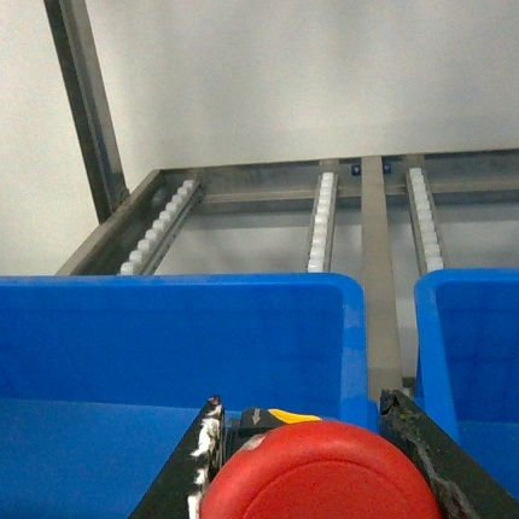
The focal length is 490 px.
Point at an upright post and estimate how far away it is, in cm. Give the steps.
Position in the image: (88, 109)
Edges: (71, 112), (108, 103)
Size in pixels = √((108 - 71)² + (112 - 103)²) = 38 px
True size ≈ 6.4 cm
Distance from the camera = focal length · true size / size in pixels = 490 · 6.4 / 38 = 82.5 cm
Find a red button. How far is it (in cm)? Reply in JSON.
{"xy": [324, 508], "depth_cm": 6.6}
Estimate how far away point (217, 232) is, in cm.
105.0
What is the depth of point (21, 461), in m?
0.463
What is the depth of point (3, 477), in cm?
45.3
